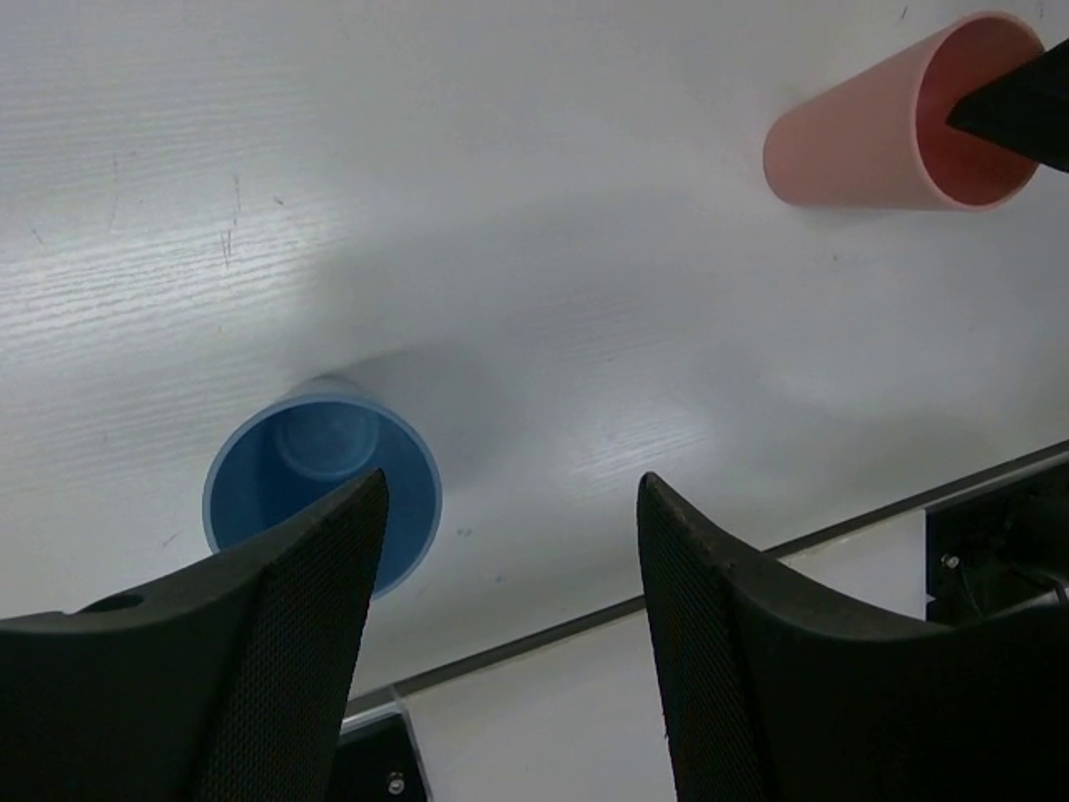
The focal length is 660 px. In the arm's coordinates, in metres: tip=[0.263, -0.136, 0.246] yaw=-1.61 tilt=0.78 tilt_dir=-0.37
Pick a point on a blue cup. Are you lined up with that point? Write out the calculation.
Blue cup: at (324, 435)
Going straight down, the gripper lands at: (395, 374)
Gap right in the image: about -0.040 m
Gap up in the image: about -0.034 m
Image right, in the arm's axes = (cos(yaw), sin(yaw)) = (cos(-1.61), sin(-1.61)) = (-0.039, -0.999)
Image up, in the arm's axes = (-sin(yaw), cos(yaw)) = (0.999, -0.039)
Move = gap right * image right + gap up * image up = -0.040 * (-0.039, -0.999) + (-0.034) * (0.999, -0.039) = (-0.032, 0.041) m
New position = tip + move = (0.263, -0.136) + (-0.032, 0.041) = (0.231, -0.095) m
Length of the move = sqrt((-0.032)^2 + 0.041^2) = 0.052 m
Lined up (within 0.02 m)? 0.052 >= 0.02, so no
